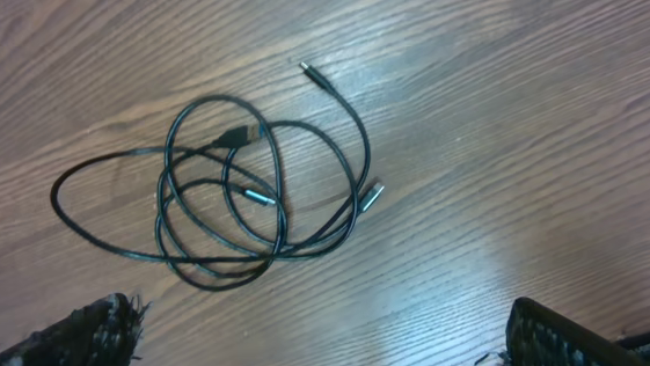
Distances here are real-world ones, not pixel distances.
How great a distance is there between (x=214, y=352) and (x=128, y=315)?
1.089ft

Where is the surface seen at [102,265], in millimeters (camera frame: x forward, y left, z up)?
(380, 225, -84)

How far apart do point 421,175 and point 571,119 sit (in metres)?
0.134

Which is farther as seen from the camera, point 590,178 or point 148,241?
point 148,241

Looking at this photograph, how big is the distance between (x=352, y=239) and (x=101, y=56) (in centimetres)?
29.0

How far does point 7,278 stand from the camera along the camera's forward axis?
39.3cm

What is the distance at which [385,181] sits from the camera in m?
0.339

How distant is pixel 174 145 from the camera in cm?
35.3

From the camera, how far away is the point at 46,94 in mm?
358

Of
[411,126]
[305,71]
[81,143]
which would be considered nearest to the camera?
[305,71]

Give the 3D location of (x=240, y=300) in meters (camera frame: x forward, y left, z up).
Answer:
(0.371, 0.083, -0.116)

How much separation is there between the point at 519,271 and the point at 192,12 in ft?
1.235

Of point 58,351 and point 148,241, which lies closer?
point 58,351

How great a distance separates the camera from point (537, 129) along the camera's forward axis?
12.58 inches

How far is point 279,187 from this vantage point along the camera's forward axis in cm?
33.9

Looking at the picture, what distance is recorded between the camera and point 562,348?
7.4cm

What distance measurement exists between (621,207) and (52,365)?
399 millimetres

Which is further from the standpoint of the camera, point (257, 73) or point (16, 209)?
point (16, 209)

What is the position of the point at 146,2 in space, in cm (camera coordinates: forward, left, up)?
(33.6, 16.1, 16.3)

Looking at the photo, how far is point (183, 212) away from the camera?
1.188 ft

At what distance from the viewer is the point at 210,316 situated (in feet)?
1.237

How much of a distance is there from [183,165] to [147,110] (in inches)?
2.38

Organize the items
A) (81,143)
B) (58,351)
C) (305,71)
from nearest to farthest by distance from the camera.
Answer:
(58,351)
(305,71)
(81,143)
